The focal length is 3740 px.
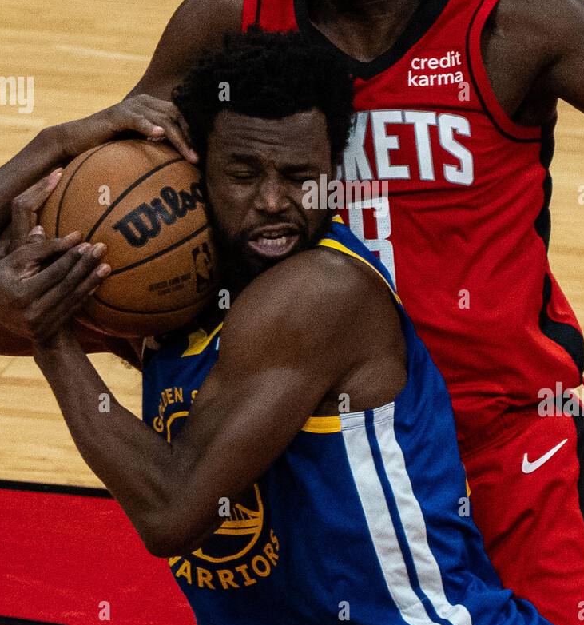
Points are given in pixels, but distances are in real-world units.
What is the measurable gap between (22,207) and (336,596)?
785mm

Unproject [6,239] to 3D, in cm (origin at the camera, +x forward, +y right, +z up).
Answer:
(586, -45, 11)

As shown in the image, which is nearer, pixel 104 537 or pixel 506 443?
pixel 506 443

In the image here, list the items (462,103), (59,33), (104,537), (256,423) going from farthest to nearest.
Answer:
(59,33) → (104,537) → (462,103) → (256,423)

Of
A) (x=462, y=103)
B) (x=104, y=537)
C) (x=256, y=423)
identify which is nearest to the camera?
(x=256, y=423)

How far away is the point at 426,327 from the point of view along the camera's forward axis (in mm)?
6406

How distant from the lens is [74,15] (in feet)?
48.4

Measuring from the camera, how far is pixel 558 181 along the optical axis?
41.6ft

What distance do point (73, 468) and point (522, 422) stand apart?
336 centimetres

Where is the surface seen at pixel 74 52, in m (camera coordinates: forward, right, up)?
(14.16, -0.82, 0.98)

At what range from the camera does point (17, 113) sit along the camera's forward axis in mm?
13331

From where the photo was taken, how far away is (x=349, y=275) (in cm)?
522

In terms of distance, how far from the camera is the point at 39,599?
862 centimetres

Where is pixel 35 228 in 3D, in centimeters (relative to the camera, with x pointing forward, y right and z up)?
(555, -38, 12)

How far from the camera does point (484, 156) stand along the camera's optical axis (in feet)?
21.2

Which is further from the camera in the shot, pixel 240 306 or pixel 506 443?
pixel 506 443

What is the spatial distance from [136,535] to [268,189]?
3.91m

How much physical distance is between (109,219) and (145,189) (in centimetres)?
9

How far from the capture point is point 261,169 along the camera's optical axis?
17.5 ft

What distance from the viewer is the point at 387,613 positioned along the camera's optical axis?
5329 millimetres

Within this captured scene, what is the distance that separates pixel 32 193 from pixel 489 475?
3.83ft

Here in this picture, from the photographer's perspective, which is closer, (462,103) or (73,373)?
(73,373)

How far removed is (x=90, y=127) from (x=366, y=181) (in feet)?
2.47
